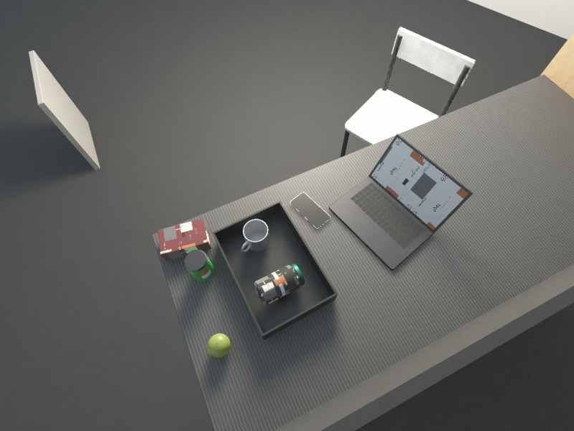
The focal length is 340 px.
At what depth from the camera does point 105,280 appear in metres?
2.040

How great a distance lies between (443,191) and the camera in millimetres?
1138

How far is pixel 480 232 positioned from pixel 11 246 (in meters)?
2.620

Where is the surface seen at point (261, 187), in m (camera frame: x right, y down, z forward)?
(-0.177, -0.192, 2.329)

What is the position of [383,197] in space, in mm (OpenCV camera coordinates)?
(363, -67, 1273)

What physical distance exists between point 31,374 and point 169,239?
54.54 inches

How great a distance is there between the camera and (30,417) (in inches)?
67.50

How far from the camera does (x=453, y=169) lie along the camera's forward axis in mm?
1342

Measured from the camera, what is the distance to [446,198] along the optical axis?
1139 millimetres

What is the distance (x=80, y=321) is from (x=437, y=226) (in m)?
1.938

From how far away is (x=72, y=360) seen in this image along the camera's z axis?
1.835m

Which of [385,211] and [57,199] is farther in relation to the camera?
[57,199]

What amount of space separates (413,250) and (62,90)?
8.164 ft

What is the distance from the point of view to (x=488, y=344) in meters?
0.521

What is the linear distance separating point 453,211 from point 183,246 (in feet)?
2.994

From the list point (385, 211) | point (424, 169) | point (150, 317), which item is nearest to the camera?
point (424, 169)

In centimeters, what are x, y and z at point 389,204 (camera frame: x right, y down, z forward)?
(37.8, -4.0, 125.9)

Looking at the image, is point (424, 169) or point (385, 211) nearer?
point (424, 169)

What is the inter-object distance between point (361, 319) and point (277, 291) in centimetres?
28.9

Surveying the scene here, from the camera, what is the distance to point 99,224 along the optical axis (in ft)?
7.281

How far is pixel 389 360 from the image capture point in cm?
102.4

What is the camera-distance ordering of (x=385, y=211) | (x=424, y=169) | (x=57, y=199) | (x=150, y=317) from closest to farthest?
(x=424, y=169) < (x=385, y=211) < (x=150, y=317) < (x=57, y=199)
